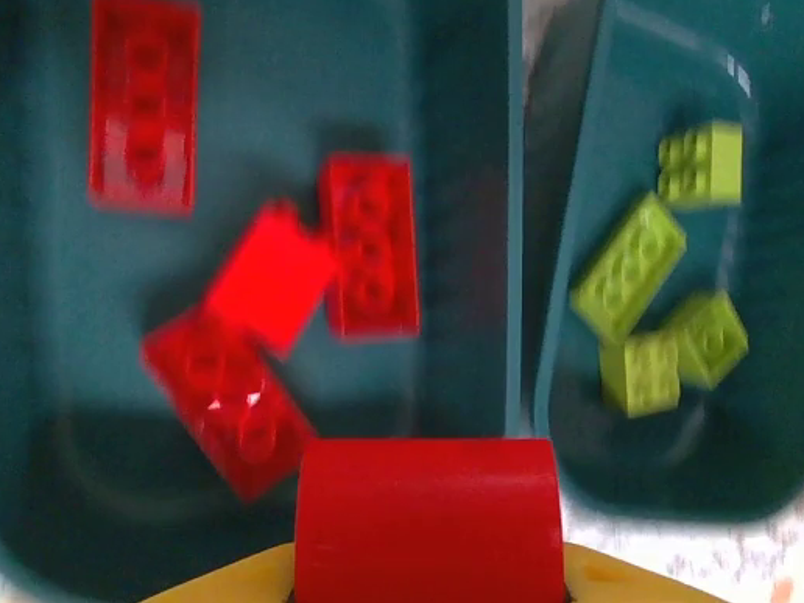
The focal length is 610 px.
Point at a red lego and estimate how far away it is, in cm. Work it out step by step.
Position in the image: (426, 518)
Endpoints: (295, 582), (563, 582)
Apparent span = 563 - 295 = 268 px
Real span: about 3.1 cm
Distance from the camera = focal length * real span / apparent span = 610 * 3.1 / 268 = 7.1 cm
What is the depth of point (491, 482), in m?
0.074
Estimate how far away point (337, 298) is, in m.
0.227
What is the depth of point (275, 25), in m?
0.227
